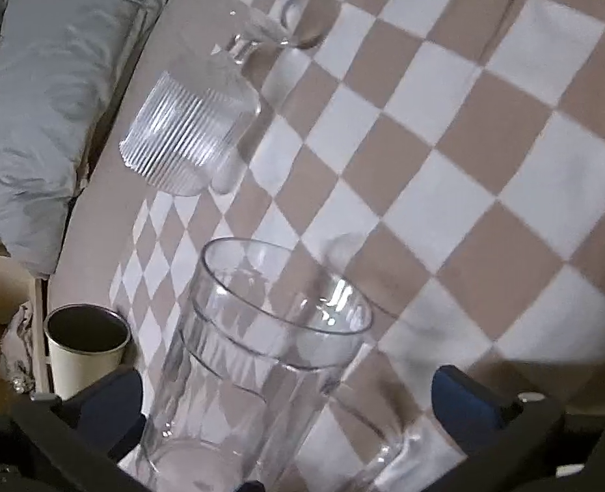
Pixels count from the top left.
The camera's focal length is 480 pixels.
Q: What's nearer the camera in this picture, the spot at column 62, row 57 or the spot at column 174, row 274?
A: The spot at column 174, row 274 is nearer.
Q: Could you estimate how far the spot at column 97, row 178 is from the camera in inches?
A: 36.4 inches.
Q: The spot at column 45, row 227 to the spot at column 308, row 240, how far in inches?
A: Somewhere around 37.2 inches.
